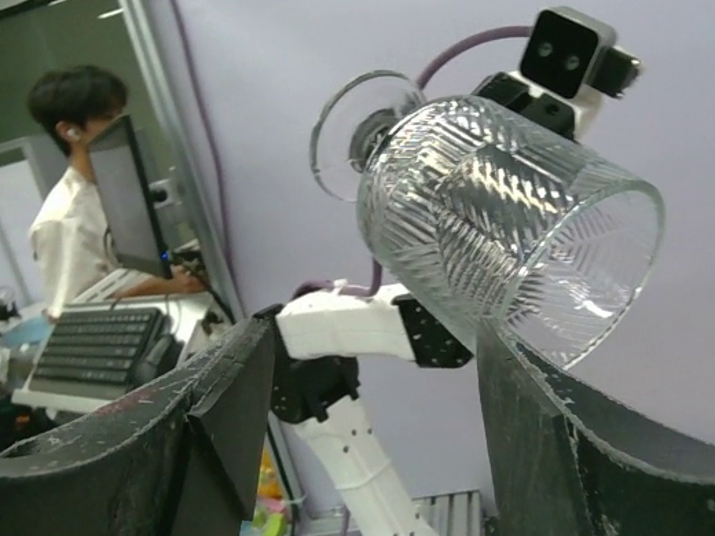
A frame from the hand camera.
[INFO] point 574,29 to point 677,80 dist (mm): 509
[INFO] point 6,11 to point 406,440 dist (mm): 3717
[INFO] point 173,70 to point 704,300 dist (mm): 805
